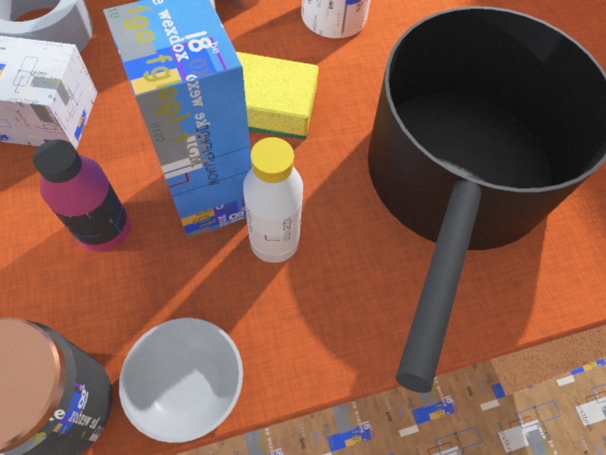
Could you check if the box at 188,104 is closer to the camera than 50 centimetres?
yes
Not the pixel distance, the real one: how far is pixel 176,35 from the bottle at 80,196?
approximately 15.0 centimetres
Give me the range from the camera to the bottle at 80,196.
approximately 40.0 centimetres
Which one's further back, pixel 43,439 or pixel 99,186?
pixel 99,186
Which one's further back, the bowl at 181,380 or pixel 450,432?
pixel 450,432
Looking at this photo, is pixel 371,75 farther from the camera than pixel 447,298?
yes
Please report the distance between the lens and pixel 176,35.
approximately 33.1 centimetres
